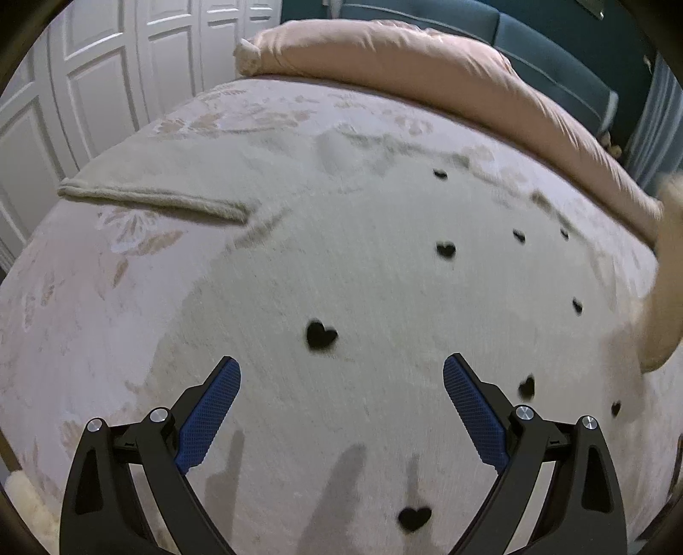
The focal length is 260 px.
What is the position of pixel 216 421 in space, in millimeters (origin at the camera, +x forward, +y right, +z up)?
(86, -50, -53)

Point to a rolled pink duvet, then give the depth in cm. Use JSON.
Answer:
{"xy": [427, 72], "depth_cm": 48.9}

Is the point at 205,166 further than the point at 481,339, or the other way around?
the point at 205,166

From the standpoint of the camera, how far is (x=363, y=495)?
124 millimetres

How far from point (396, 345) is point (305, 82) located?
0.67 m

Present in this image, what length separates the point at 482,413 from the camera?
7.6 centimetres

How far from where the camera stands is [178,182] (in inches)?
9.79

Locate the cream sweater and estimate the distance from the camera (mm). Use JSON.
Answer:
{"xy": [384, 277], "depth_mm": 219}

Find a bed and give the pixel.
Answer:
[85, 299]

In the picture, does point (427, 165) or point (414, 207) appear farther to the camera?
point (427, 165)

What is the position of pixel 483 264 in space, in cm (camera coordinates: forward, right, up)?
(24.7, 14.6, 2.3)

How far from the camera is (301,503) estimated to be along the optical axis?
11.7cm

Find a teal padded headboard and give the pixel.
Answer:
(533,42)

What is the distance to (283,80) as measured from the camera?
1.703 feet

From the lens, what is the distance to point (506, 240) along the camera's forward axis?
0.905 feet

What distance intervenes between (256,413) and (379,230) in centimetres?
19.2

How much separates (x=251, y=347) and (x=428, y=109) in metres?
0.66

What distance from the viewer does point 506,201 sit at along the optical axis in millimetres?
330

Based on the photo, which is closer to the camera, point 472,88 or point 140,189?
point 140,189

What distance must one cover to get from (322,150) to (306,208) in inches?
4.99

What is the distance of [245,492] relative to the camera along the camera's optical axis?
0.11 metres
